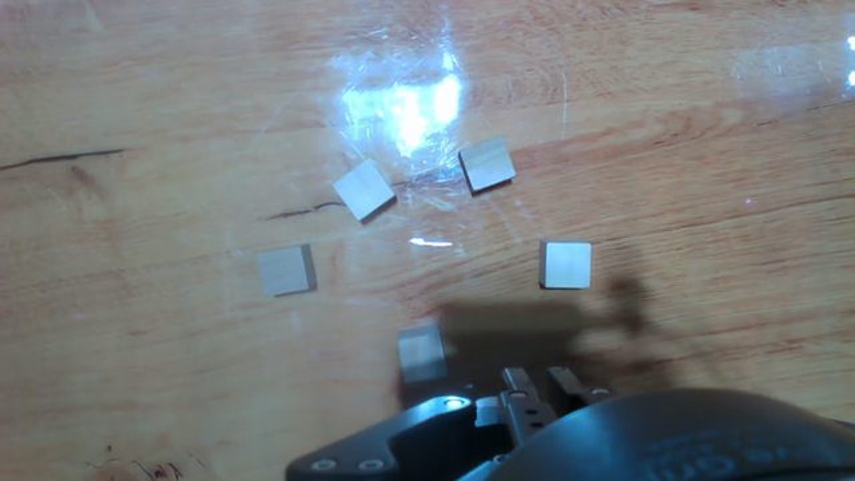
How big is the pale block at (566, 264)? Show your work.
Actual span ≈ 3.3 cm
Opposite edges: (540, 264), (591, 264)
Apparent span = 591 − 540 = 51 px
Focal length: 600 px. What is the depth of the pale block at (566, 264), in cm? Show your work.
Distance = focal length × actual span / apparent span = 600 × 3.3 / 51 = 38.8 cm
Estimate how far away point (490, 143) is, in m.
0.39
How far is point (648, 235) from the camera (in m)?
0.43
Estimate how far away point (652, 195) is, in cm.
42.8
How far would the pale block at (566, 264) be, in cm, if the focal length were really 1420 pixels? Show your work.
Distance = focal length × actual span / apparent span = 1420 × 3.3 / 51 = 91.9 cm
